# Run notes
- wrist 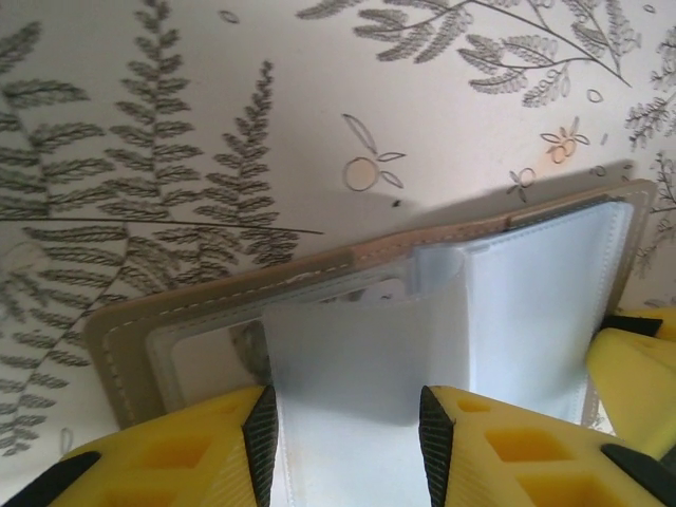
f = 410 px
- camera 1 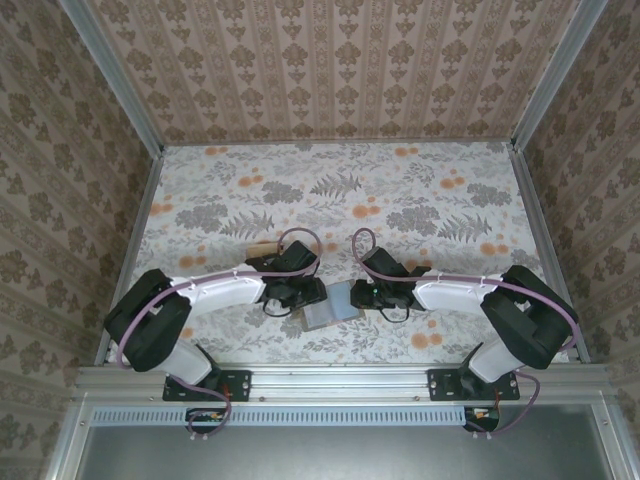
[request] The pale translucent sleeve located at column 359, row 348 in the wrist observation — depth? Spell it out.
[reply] Ninety-nine millimetres.
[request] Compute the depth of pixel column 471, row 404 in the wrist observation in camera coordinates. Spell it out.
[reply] Seventy-nine millimetres.
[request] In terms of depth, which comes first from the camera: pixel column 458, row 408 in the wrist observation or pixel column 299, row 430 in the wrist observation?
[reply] Pixel column 458, row 408 in the wrist observation.
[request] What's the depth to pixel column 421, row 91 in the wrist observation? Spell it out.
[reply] Ninety-four millimetres.
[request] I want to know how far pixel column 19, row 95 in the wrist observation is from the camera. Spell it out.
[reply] Sixty-six millimetres.
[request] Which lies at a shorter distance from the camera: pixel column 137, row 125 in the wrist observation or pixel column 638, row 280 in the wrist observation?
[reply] Pixel column 137, row 125 in the wrist observation.
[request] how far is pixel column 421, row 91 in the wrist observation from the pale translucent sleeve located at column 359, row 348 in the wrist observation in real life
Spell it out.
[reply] Sixty-two millimetres.
